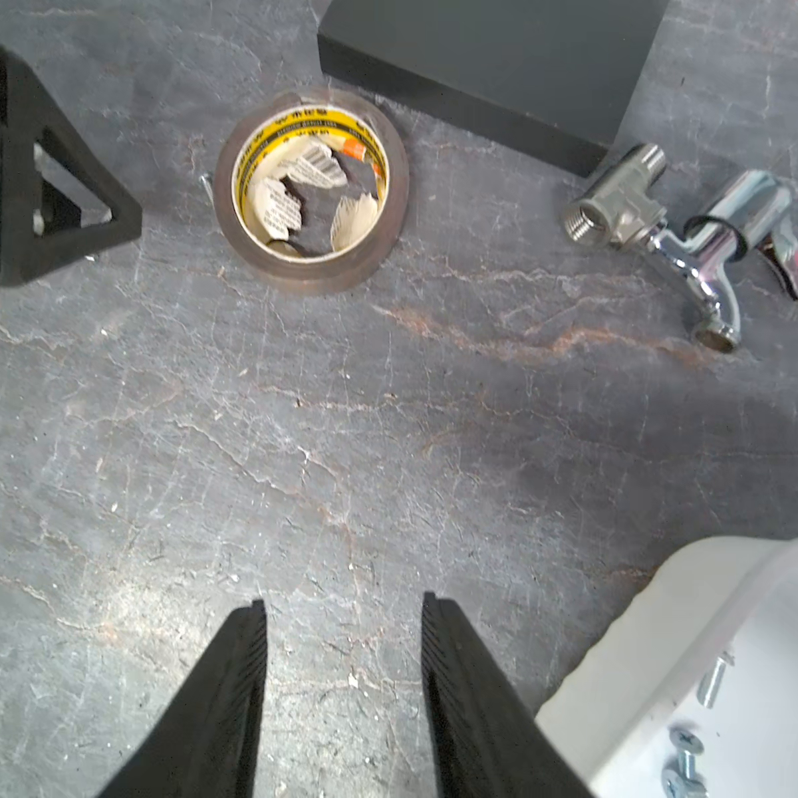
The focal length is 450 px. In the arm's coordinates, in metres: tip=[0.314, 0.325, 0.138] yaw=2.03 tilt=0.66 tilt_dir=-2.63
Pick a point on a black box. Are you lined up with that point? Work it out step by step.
Black box: at (528, 70)
Spot straight below the gripper: (356, 551)
Gap right in the image ≈ 0.088 m
Gap up in the image ≈ 0.222 m
Image right, in the arm's axes = (cos(yaw), sin(yaw)) = (cos(2.03), sin(2.03)) = (-0.443, 0.896)
Image up, in the arm's axes = (-sin(yaw), cos(yaw)) = (-0.896, -0.443)
Move = gap right · image right + gap up · image up = 0.088 · (-0.443, 0.896) + 0.222 · (-0.896, -0.443) = (-0.238, -0.019) m
New position = tip + move = (0.314, 0.325) + (-0.238, -0.019) = (0.076, 0.306) m
Distance to move = √((-0.238)² + (-0.019)²) = 0.239 m
Lined up (within 0.02 m)? 0.239 ≥ 0.02, so no
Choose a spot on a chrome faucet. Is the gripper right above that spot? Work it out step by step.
Chrome faucet: at (616, 217)
Spot straight below the gripper: (356, 551)
Gap right in the image ≈ 0.124 m
Gap up in the image ≈ 0.146 m
Image right, in the arm's axes = (cos(yaw), sin(yaw)) = (cos(2.03), sin(2.03)) = (-0.443, 0.896)
Image up, in the arm's axes = (-sin(yaw), cos(yaw)) = (-0.896, -0.443)
Move = gap right · image right + gap up · image up = 0.124 · (-0.443, 0.896) + 0.146 · (-0.896, -0.443) = (-0.186, 0.046) m
New position = tip + move = (0.314, 0.325) + (-0.186, 0.046) = (0.128, 0.371) m
Distance to move = √((-0.186)² + 0.046²) = 0.192 m
Lined up (within 0.02 m)? 0.192 ≥ 0.02, so no
